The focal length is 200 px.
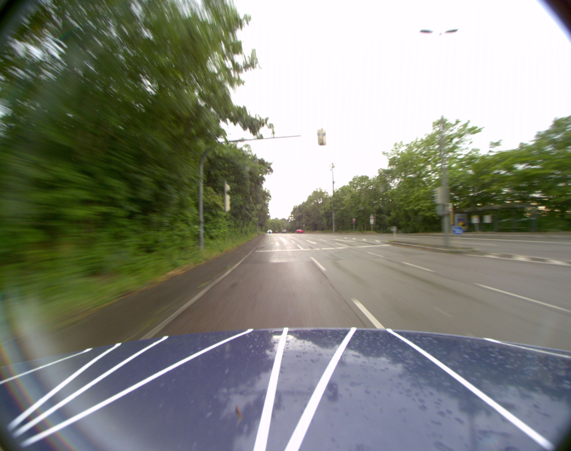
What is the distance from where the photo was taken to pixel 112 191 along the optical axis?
191 inches

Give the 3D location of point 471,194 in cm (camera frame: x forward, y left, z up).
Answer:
(2247, -2075, 374)

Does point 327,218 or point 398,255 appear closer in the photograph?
point 398,255

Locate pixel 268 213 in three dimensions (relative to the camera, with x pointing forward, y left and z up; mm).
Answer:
(54039, 4835, 3729)

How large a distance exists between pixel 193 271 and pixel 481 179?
2838 cm

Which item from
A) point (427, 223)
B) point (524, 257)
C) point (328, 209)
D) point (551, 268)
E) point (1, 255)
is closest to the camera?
point (1, 255)

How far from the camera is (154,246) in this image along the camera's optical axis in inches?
269

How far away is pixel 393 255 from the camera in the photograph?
356 inches

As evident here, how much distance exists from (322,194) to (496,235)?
51.2 metres

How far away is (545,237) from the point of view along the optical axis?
544 inches

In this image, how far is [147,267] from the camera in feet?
19.4

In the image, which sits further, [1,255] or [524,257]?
[524,257]

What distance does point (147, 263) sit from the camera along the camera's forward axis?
5.88 m

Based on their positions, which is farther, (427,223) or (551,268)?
(427,223)

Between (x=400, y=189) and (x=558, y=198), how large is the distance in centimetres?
1537

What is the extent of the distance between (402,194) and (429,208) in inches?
169

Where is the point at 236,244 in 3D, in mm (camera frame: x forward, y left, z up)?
(15010, 3773, -1225)

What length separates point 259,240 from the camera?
2383 centimetres

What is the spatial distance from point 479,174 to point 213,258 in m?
27.6

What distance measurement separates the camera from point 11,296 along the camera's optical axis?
10.7 feet

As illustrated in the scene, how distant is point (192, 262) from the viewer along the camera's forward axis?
25.9ft

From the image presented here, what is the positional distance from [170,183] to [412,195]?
35453 mm

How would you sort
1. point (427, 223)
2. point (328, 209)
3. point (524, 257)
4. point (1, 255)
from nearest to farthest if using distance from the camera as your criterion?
point (1, 255) < point (524, 257) < point (427, 223) < point (328, 209)
